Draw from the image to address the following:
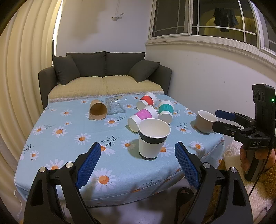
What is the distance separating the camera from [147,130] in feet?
0.76

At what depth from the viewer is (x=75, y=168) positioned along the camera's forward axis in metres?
0.07

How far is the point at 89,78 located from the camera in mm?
1026

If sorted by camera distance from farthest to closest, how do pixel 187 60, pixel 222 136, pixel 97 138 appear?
pixel 187 60 → pixel 222 136 → pixel 97 138

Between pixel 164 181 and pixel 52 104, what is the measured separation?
0.63m

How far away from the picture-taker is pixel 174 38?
2.870ft

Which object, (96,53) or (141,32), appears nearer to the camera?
(96,53)

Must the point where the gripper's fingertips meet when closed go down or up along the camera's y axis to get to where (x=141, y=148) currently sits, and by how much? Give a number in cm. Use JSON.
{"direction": "down", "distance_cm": 4.3}

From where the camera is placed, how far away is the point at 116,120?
0.40 meters

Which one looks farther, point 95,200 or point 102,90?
point 102,90

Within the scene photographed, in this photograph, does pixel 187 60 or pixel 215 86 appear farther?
pixel 187 60

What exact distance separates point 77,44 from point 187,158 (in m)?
1.65

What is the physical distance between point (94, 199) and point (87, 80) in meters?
1.04

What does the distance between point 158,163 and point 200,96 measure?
0.75 meters

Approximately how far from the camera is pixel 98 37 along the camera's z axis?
1.11m

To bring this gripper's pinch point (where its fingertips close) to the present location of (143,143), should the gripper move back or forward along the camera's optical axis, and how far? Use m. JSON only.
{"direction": "forward", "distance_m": 0.099}

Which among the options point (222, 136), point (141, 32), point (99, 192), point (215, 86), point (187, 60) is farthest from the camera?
point (141, 32)

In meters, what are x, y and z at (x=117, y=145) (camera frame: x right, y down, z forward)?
(-0.061, 0.087, 0.292)

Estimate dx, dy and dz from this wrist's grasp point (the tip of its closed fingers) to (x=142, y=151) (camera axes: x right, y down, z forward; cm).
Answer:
(0.9, 5.4, 12.0)

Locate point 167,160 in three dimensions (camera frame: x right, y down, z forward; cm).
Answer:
(7.7, 12.1, 26.0)

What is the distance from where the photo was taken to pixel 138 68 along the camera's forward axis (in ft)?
3.79

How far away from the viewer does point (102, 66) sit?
1.20 m

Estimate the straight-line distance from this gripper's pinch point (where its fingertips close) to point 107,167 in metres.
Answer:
0.15

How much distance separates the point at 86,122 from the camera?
364 mm

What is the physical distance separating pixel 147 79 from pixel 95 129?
1044 mm

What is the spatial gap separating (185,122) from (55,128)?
54.2 cm

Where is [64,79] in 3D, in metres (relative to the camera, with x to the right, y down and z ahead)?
(-0.718, -0.345, 0.802)
